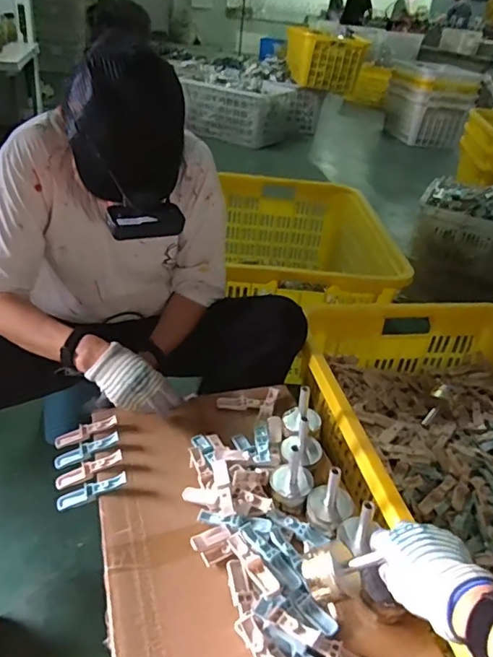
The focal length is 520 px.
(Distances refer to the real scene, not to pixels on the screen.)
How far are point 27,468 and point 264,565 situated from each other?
2.266 ft

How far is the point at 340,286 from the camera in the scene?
1.273 meters

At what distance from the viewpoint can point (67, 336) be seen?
2.697 ft

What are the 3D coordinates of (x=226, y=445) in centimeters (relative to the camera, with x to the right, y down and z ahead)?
(-3.1, 18.3, 80.7)

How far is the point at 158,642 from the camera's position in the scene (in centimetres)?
56.6

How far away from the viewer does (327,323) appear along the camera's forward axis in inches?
45.45

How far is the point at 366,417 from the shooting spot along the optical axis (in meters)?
1.023

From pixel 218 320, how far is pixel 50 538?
1.760ft

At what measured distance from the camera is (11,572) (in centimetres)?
93.6

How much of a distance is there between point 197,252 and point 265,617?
64.4cm

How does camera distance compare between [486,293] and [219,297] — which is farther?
[486,293]

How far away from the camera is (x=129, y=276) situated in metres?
0.954

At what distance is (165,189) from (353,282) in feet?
2.167

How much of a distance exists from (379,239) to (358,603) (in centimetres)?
114.3

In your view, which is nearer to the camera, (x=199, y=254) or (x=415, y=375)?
(x=199, y=254)

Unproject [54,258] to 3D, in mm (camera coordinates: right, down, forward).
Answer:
(-346, -127, 937)

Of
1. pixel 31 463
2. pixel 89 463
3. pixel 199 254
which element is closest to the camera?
pixel 89 463

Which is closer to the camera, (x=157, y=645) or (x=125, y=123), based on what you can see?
(x=157, y=645)

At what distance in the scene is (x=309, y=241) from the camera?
2.022 m

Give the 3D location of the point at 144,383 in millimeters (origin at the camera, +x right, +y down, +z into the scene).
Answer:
(-153, 82, 779)

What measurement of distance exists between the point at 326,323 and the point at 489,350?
0.397m

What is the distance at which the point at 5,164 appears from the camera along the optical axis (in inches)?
32.31

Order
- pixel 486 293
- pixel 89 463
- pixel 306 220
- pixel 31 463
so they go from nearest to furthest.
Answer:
pixel 89 463, pixel 31 463, pixel 486 293, pixel 306 220
